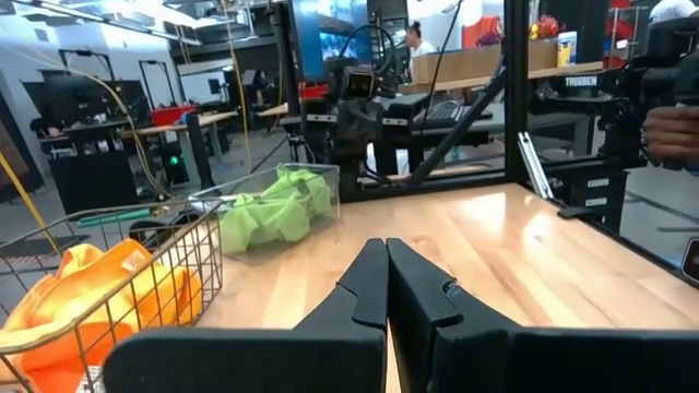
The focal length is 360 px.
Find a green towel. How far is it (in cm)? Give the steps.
Pixel: (270, 217)
Endpoints: (222, 250), (323, 180)
Size in pixels = sqrt((323 - 222)^2 + (250 - 180)^2) = 123 px
Real size: about 20.9 cm
Distance from the camera = focal length * real size / size in pixels = 360 * 20.9 / 123 = 61.2 cm
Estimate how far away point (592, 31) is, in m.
2.869
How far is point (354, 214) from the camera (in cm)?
70.9
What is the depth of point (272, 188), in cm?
64.7
